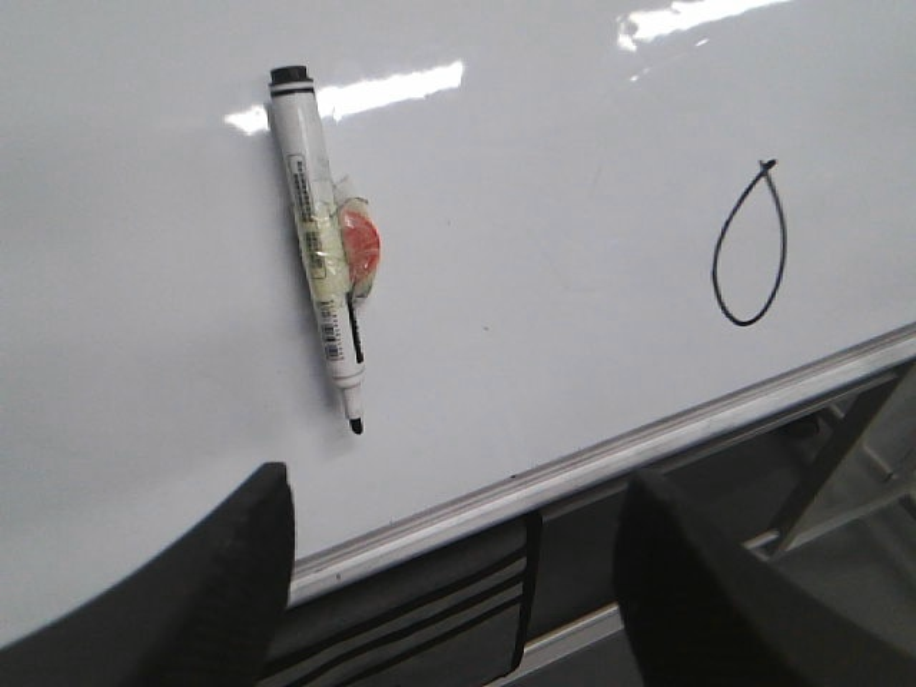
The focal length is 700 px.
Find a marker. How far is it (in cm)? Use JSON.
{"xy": [296, 120], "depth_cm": 23.9}
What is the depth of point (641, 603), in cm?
10.2
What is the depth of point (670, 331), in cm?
33.9
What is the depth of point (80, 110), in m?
0.237
